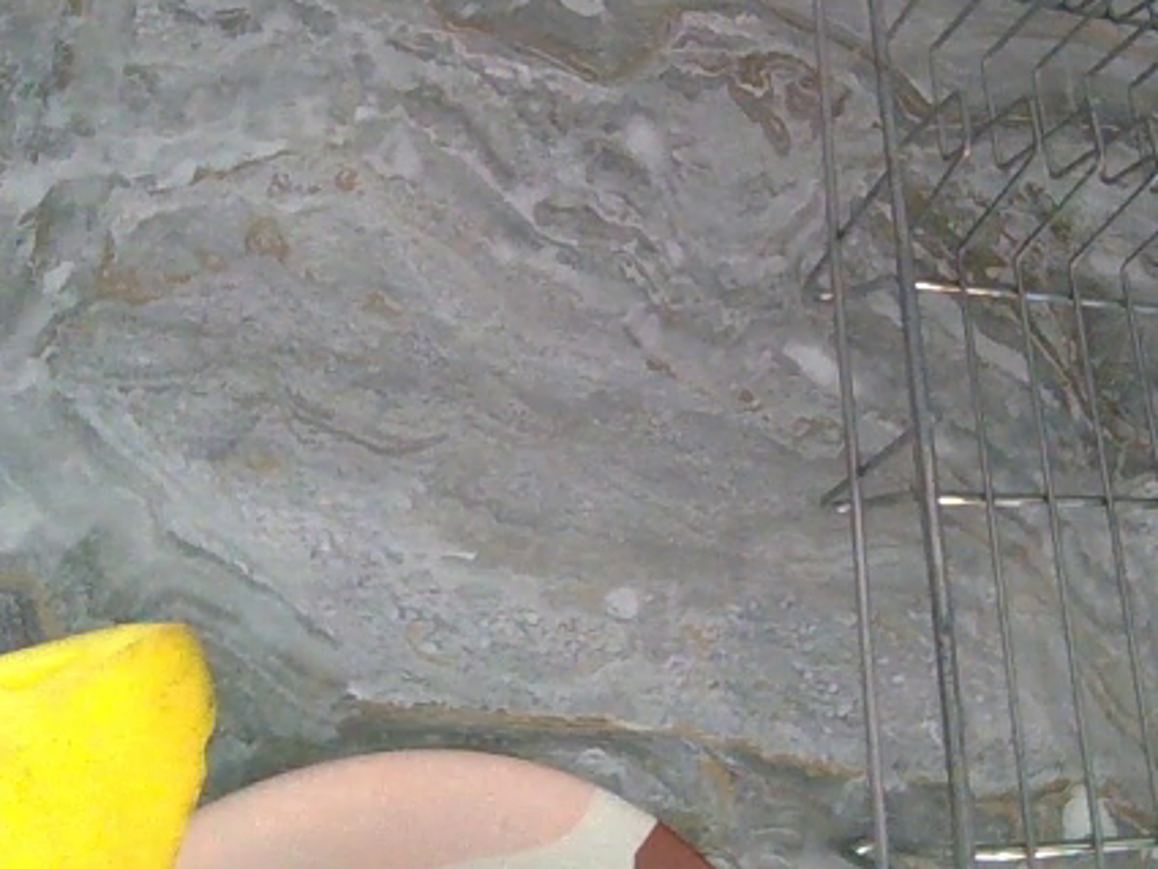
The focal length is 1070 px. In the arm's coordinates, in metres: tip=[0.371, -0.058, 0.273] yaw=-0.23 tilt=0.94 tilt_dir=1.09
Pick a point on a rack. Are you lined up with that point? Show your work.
Rack: at (1145, 464)
Going straight down, the gripper lands at: (464, 764)
Error right in the image ~ 0.260 m
Error up in the image ~ 0.114 m
Image right, in the arm's axes = (cos(yaw), sin(yaw)) = (cos(-0.23), sin(-0.23)) = (0.974, -0.228)
Image up, in the arm's axes = (-sin(yaw), cos(yaw)) = (0.228, 0.974)
Move = error right * image right + error up * image up = 0.260 * (0.974, -0.228) + 0.114 * (0.228, 0.974) = (0.279, 0.052) m
Target = tip + move = (0.371, -0.058) + (0.279, 0.052) = (0.650, -0.006) m
Length of the move = sqrt(0.279**2 + 0.052**2) = 0.284 m
Lined up (within 0.02 m)? 0.284 >= 0.02, so no
